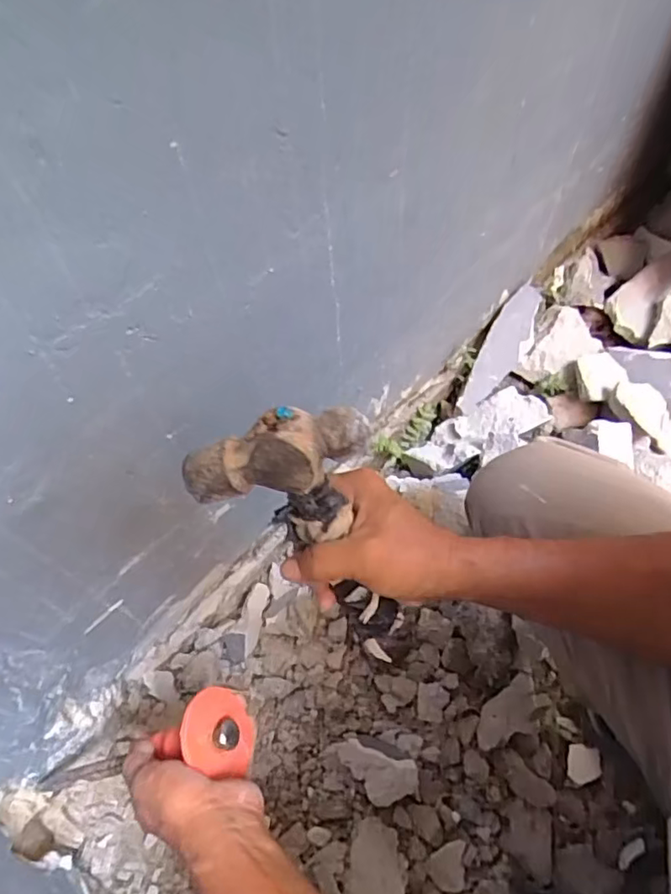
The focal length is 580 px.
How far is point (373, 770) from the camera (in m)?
0.642
